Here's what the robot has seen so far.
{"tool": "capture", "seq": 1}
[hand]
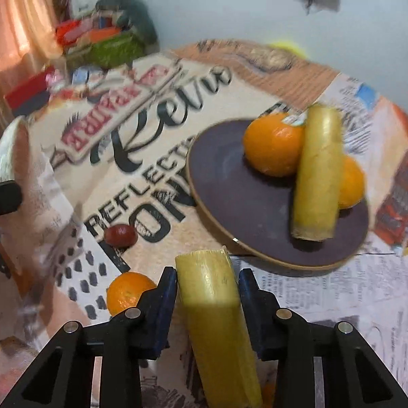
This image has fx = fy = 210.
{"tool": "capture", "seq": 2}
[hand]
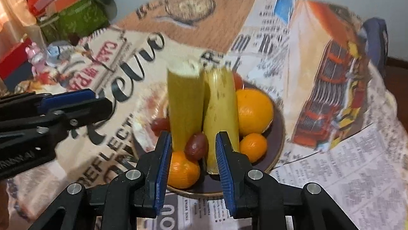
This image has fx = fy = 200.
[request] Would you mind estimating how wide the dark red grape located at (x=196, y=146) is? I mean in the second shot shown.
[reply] Around 2.5 centimetres across.
